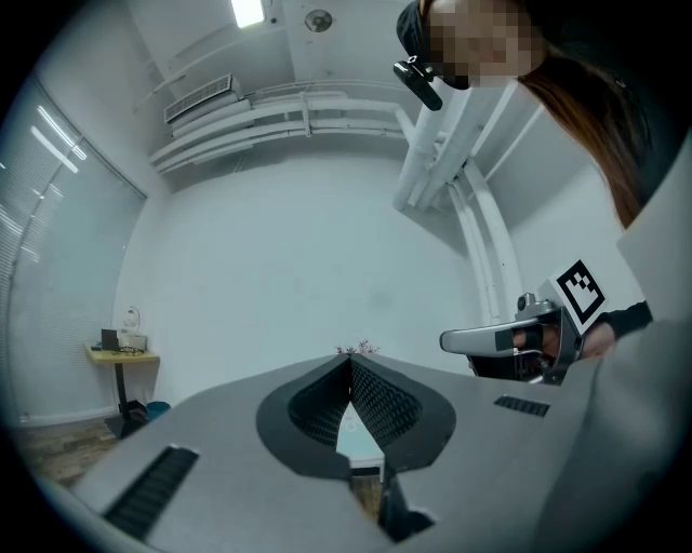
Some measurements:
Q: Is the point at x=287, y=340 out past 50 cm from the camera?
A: Yes.
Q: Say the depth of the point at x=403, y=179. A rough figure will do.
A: Around 101 cm.
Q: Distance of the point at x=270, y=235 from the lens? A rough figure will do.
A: Around 118 cm.
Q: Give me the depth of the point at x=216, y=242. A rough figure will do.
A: Around 117 cm.
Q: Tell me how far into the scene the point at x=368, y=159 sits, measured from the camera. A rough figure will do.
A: Around 147 cm.
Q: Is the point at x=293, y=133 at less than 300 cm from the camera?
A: Yes.
